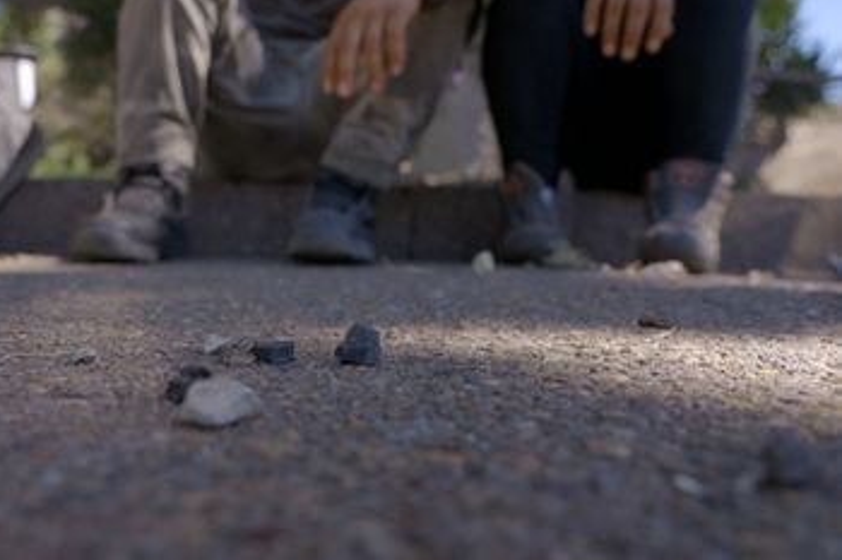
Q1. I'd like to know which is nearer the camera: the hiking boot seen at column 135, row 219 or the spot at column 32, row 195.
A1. The hiking boot seen at column 135, row 219 sits closer.

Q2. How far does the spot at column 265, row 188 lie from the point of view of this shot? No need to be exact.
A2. The camera is 2.8m from the spot at column 265, row 188.

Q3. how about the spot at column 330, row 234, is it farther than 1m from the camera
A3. Yes

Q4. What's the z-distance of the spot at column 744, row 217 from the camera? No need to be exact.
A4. 2.8m or so.

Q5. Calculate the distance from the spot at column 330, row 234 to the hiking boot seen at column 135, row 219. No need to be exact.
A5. roughly 0.3m

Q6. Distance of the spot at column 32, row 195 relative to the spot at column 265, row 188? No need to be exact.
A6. About 0.4m, straight-line.

